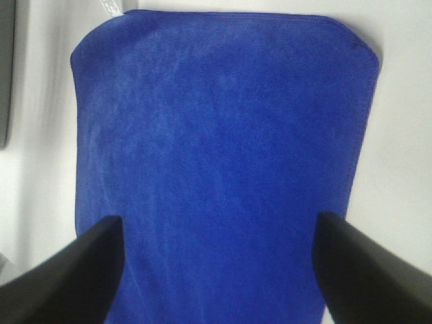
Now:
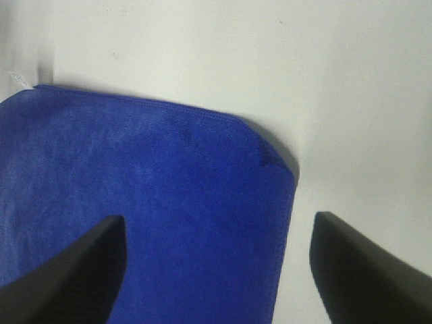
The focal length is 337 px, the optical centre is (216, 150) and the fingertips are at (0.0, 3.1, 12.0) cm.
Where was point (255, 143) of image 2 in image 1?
[341, 36]
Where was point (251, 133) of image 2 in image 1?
[337, 28]
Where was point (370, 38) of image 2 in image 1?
out of view
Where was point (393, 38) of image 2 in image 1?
out of view
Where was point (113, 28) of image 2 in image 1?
out of view
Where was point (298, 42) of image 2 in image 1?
out of view
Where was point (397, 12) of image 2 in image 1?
out of view
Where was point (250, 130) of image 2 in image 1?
[337, 25]
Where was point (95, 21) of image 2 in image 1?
out of view
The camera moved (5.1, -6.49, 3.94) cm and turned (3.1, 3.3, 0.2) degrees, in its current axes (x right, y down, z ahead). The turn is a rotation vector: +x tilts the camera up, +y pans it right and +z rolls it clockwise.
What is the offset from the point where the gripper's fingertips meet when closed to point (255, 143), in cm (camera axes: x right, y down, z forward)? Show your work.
Same point in image 1: (341, 36)
Lens distortion: small
Without the rotation = (341, 36) rotated by (-3.1, -3.3, -0.2) degrees = (317, 58)
Disparity in y = 58 - 143 = -85 px
Pixels from centre = 58 - 150 = -92 px
Depth = (focal length * move down - pixels from centre * move ahead) / disparity = (337 * (-6.49) - (-92) * 3.94) / (-85) = (-2187.13 - (-362.48)) / (-85) = -1824.65 / (-85) = 21.5 cm
Right of the camera = (x - centre x) * depth / focal length = (255 - 216) * 21.5 / 337 = 2.5 cm
Down from the camera = (y - centre y) * depth / focal length = (143 - 150) * 21.5 / 337 = -0.4 cm
From the fingertips = (right, down, depth) - fingertips = (2.5, -0.4, 21.5) - (0.0, 3.1, 12.0) = (2.5, -3.5, 9.5) cm
Between the fingers? no
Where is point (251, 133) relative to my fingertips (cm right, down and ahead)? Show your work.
Same point in image 1: (337, 28)
Lens distortion: small
Without the rotation = (337, 28) rotated by (-3.1, -3.3, -0.2) degrees = (313, 50)
Disparity in y = 50 - 133 = -83 px
Pixels from centre = 50 - 150 = -100 px
Depth = (focal length * move down - pixels from centre * move ahead) / disparity = (337 * (-6.49) - (-100) * 3.94) / (-83) = (-2187.13 - (-394)) / (-83) = -1793.13 / (-83) = 21.6 cm
Right of the camera = (x - centre x) * depth / focal length = (251 - 216) * 21.6 / 337 = 2.2 cm
Down from the camera = (y - centre y) * depth / focal length = (133 - 150) * 21.6 / 337 = -1.1 cm
From the fingertips = (right, down, depth) - fingertips = (2.2, -1.1, 21.6) - (0.0, 3.1, 12.0) = (2.2, -4.2, 9.6) cm
Between the fingers? no
